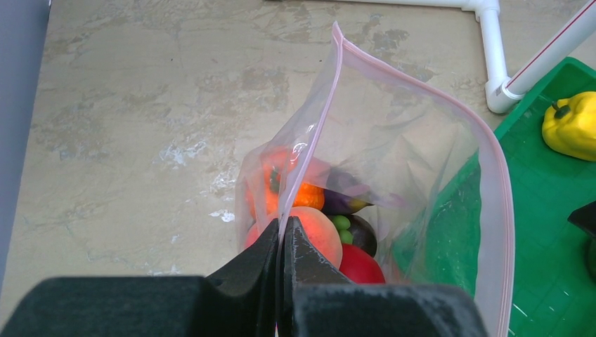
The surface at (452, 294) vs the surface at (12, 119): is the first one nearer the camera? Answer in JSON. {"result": true}
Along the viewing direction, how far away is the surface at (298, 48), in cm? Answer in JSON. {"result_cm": 48.8}
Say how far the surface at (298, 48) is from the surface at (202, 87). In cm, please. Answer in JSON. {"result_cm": 16.4}
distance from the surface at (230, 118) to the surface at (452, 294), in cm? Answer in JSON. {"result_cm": 44.4}
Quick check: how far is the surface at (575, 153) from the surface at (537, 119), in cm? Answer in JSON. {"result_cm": 6.8}
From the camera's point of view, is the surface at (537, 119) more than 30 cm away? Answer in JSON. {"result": true}
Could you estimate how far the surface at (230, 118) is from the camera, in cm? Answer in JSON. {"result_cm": 44.9}
